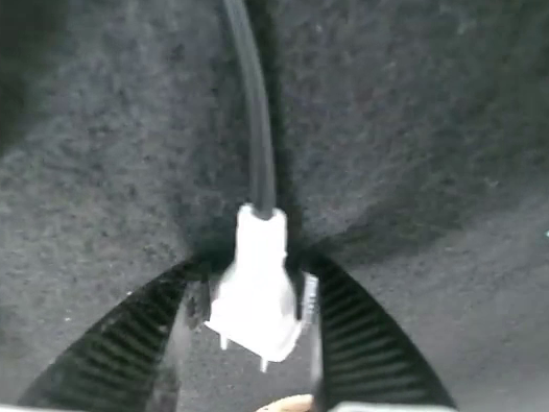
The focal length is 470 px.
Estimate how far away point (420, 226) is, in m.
0.105
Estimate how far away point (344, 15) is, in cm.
6.7
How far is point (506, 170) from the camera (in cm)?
9.2
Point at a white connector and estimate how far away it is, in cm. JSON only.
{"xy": [253, 313], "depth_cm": 11.4}
